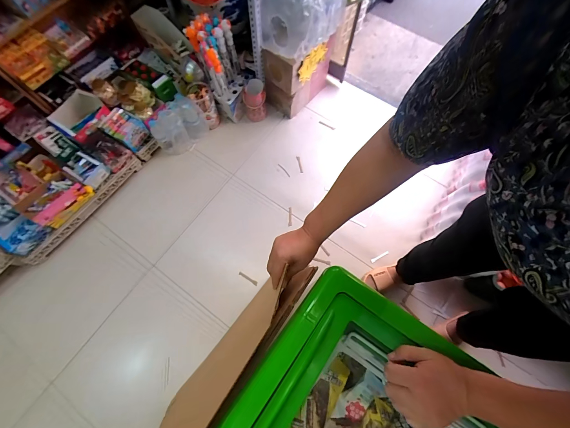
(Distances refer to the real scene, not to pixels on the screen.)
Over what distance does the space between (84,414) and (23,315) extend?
0.51 metres

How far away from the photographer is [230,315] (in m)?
1.23

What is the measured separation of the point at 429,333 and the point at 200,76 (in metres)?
1.39

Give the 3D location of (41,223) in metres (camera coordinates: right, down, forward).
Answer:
(-1.036, 0.039, 1.118)

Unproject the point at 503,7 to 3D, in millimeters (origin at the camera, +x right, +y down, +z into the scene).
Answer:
(156, -147, 192)

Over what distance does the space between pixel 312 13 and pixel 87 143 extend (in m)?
1.12

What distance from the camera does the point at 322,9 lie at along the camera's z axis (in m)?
1.08

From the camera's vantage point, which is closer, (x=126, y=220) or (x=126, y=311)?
(x=126, y=311)

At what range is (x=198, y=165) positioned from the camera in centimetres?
144.8

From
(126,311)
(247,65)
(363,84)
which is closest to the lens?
(126,311)

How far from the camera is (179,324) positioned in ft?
3.88

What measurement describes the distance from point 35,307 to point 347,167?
1500mm

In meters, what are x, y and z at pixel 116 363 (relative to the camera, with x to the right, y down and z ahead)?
(-0.759, 0.674, 1.180)

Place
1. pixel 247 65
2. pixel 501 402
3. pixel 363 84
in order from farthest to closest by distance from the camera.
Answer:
pixel 363 84
pixel 247 65
pixel 501 402

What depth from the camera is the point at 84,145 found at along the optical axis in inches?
47.34

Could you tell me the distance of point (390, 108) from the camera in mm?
1568

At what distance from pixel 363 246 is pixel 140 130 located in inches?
49.02

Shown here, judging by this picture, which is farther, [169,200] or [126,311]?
[169,200]

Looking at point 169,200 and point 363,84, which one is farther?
point 363,84

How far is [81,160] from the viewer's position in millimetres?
1285

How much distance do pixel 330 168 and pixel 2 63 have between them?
1455 millimetres

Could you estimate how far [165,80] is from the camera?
1292mm

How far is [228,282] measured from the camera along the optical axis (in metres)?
1.24
